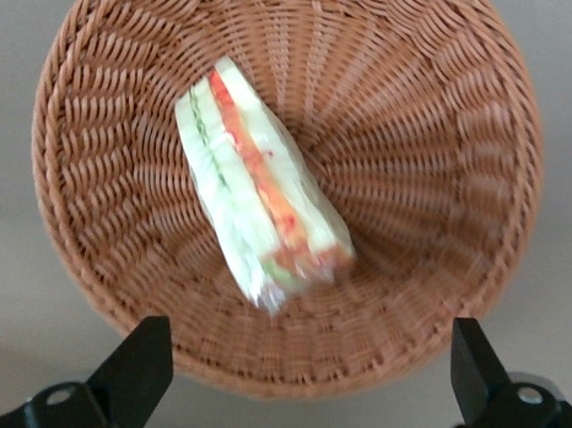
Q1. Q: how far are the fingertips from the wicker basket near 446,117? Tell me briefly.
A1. I estimate 0.186 metres.

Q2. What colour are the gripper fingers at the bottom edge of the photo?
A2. Black

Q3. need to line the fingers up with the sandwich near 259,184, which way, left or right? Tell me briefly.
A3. From what I can see, left.

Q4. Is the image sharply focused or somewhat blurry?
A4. Somewhat blurry

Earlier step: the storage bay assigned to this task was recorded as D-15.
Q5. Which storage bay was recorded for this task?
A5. The recorded storage bay was D-15.

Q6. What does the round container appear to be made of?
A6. Woven wicker

